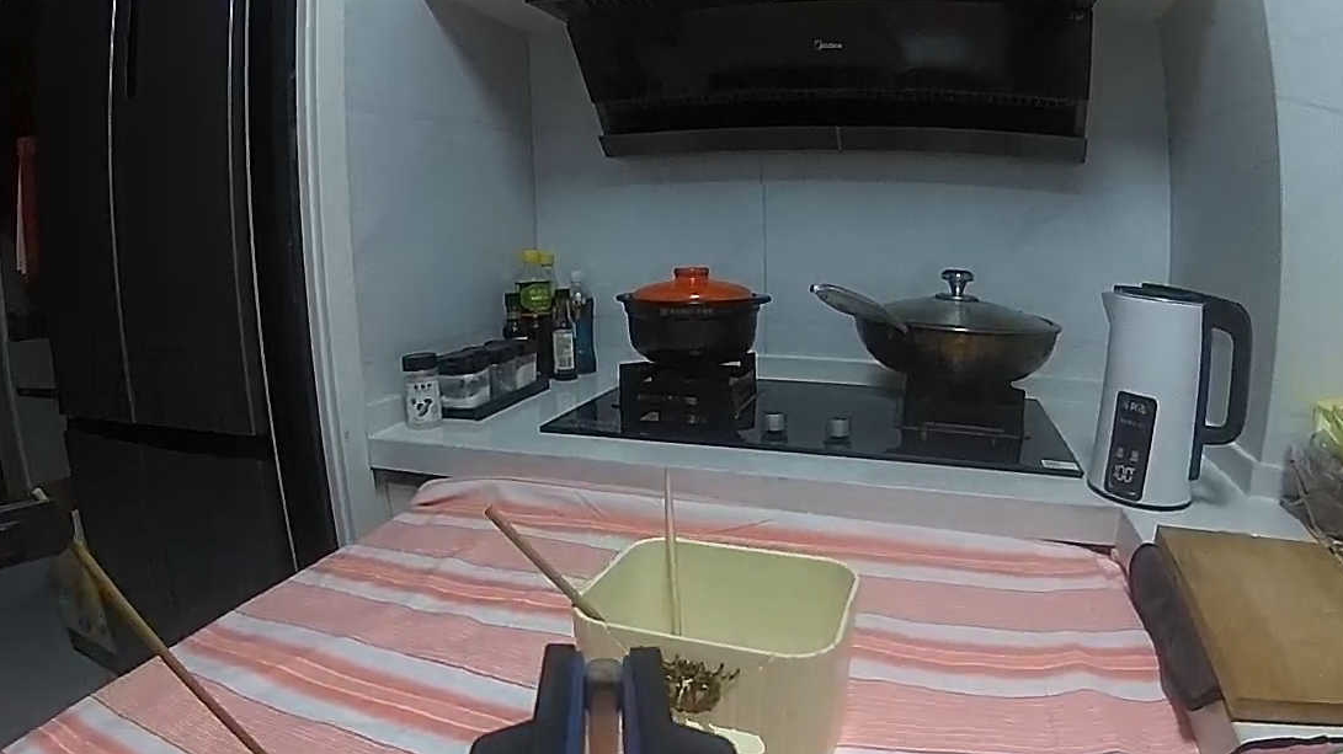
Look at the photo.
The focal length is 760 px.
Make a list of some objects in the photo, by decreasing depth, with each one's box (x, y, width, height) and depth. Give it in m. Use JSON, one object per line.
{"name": "sauce bottle", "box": [551, 289, 28, 92], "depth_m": 1.459}
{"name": "black gas stove", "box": [542, 357, 539, 119], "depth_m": 1.136}
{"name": "black pot", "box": [618, 269, 151, 99], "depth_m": 1.127}
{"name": "white electric kettle", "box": [1087, 284, 165, 225], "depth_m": 0.666}

